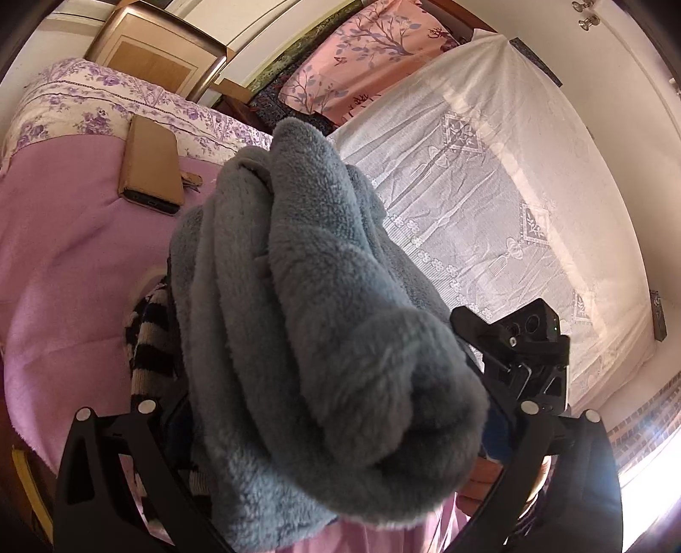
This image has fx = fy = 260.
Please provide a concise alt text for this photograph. A bundle of fluffy grey fabric is held above a bed in a wide-angle view from a gripper camera.
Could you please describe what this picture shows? The picture shows a folded or rolled plush grey textile in front of black gripper parts, with a pink sheet, a brown case resembling a wallet or phone cover, and a white lace-patterned cloth in the background.
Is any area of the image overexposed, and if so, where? Yes, the lower right edge
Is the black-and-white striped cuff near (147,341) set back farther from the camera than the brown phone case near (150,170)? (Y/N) N
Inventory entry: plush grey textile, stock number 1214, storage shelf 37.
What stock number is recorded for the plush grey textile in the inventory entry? 1214
